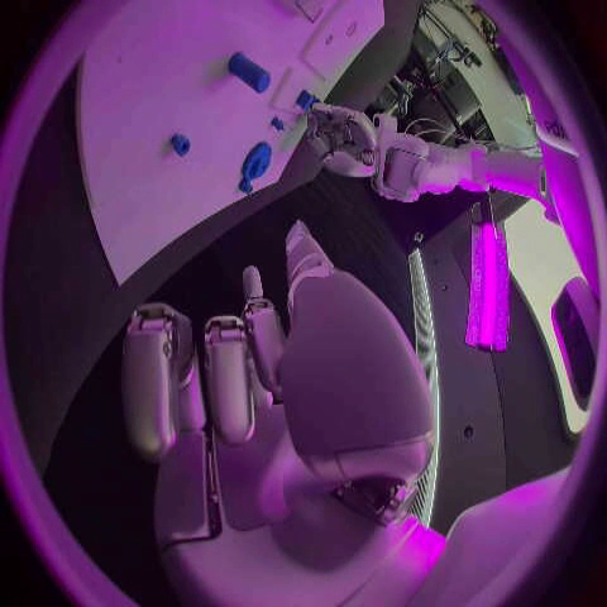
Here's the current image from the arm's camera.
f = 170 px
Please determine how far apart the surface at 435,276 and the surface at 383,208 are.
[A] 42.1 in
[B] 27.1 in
A
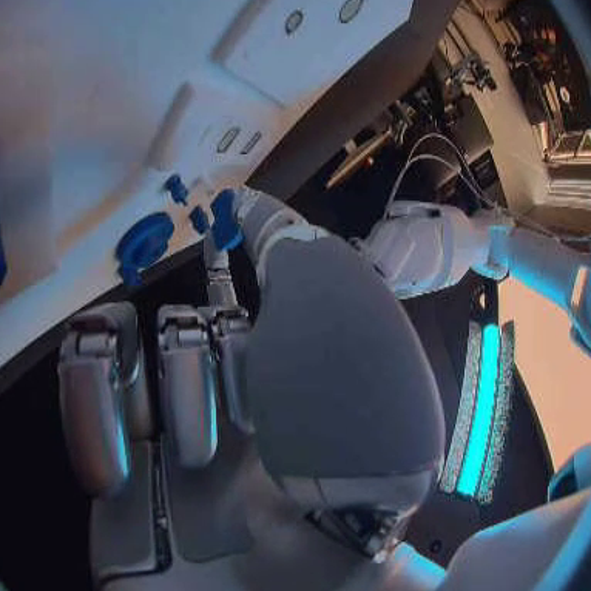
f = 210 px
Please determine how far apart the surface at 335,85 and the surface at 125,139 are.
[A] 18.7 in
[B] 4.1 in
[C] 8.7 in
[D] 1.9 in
C
